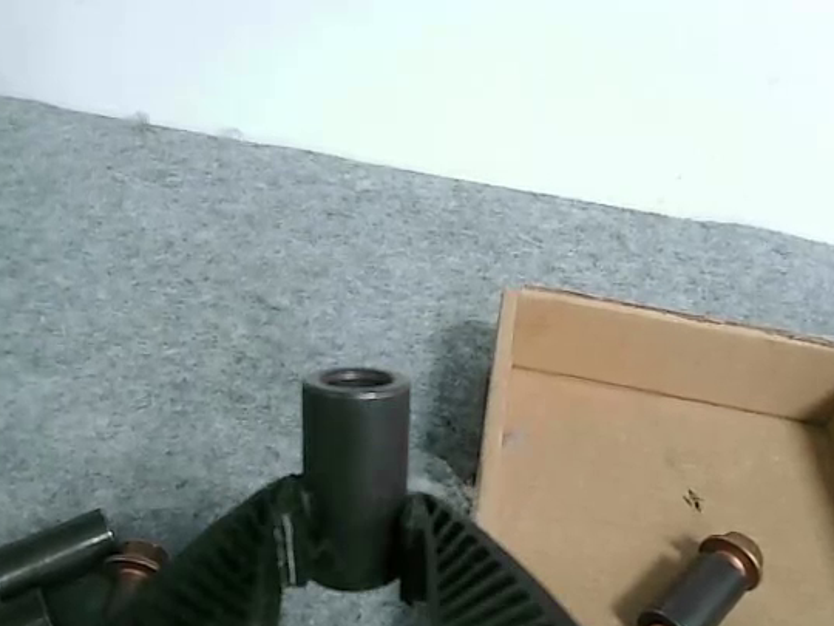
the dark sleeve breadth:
1.8 centimetres
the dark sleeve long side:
4.0 centimetres
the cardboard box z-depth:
27.3 centimetres
